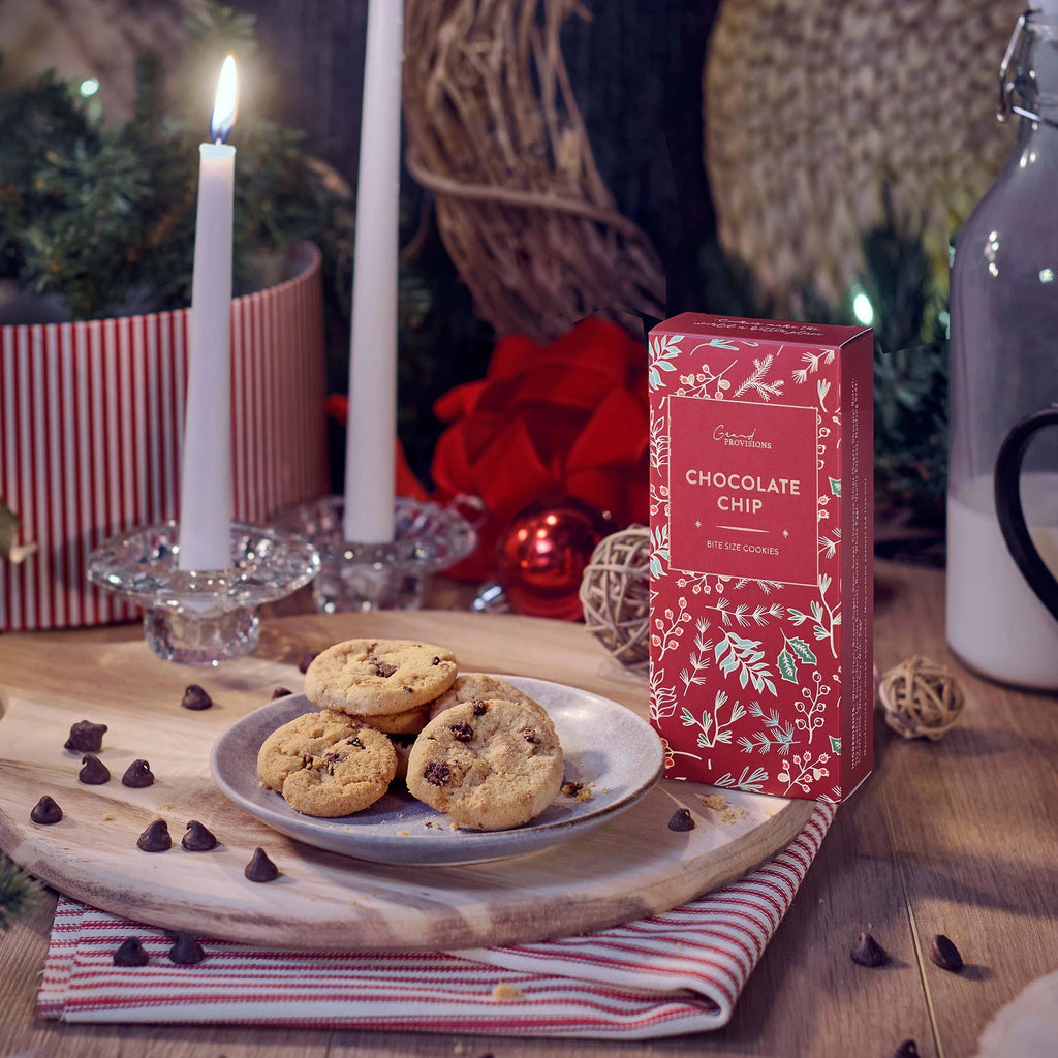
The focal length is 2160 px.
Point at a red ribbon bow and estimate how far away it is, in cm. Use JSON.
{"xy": [549, 431], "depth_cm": 103.2}
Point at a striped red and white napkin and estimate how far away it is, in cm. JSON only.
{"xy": [443, 988], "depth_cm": 71.2}
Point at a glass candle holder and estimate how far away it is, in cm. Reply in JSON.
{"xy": [203, 593], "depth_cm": 89.9}
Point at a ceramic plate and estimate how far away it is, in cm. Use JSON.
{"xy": [404, 819], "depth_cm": 75.9}
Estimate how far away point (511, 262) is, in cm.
108.5
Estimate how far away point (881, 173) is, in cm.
102.5
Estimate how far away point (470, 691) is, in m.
0.779
